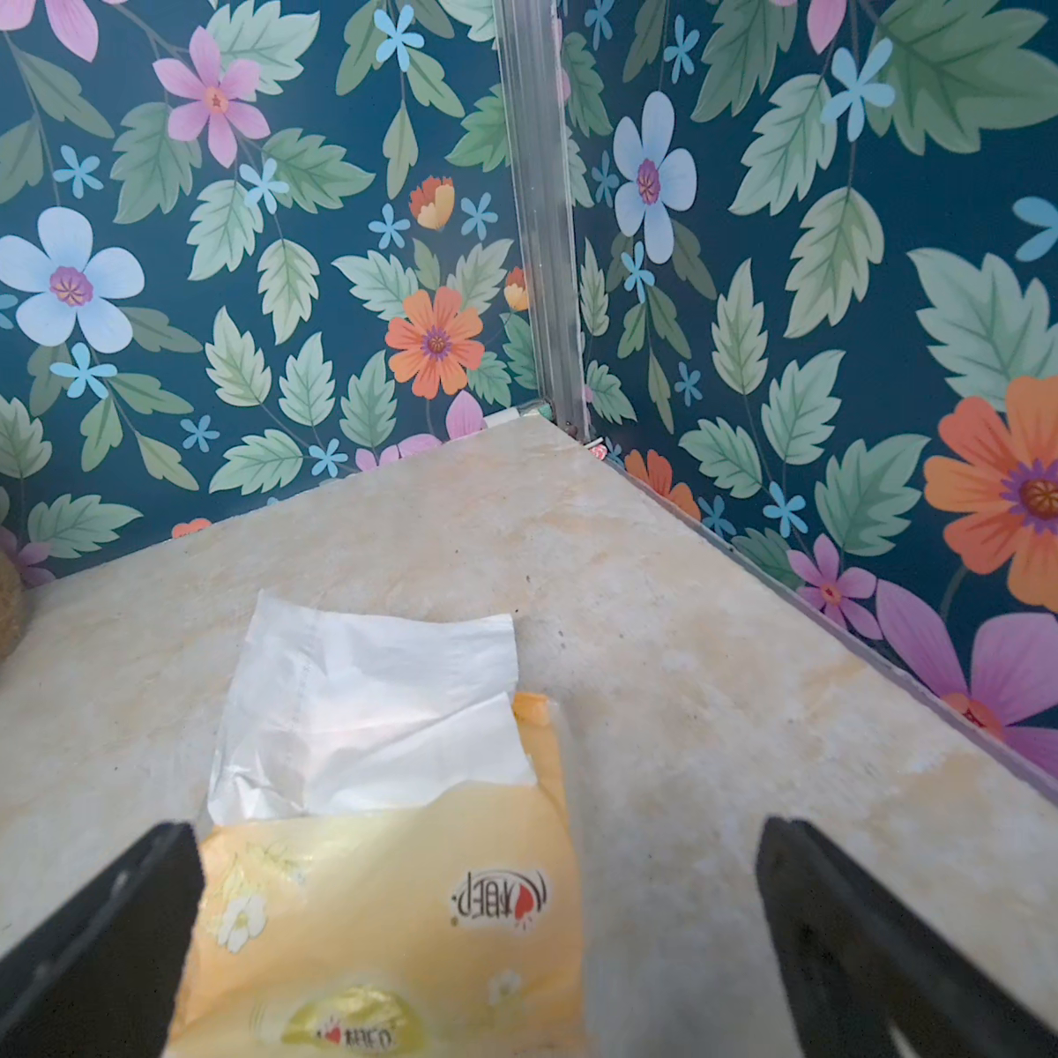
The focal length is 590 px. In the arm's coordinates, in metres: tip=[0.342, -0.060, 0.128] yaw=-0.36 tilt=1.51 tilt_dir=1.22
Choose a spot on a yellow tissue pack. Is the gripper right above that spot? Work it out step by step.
Yellow tissue pack: pixel (371, 942)
Where the gripper would land: below the image
Offset right in the image ≈ -0.039 m
Offset up in the image ≈ 0.025 m
Image right, in the arm's axes = (cos(yaw), sin(yaw)) = (cos(-0.36), sin(-0.36)) = (0.936, -0.352)
Image up, in the arm's axes = (-sin(yaw), cos(yaw)) = (0.352, 0.936)
Move = offset right * image right + offset up * image up = -0.039 * (0.936, -0.352) + 0.025 * (0.352, 0.936) = (-0.028, 0.037) m
Target = tip + move = (0.342, -0.060) + (-0.028, 0.037) = (0.314, -0.023) m
Length of the move = sqrt((-0.028)^2 + 0.037^2) = 0.046 m
Lined up (within 0.02 m)? 0.046 >= 0.02, so no
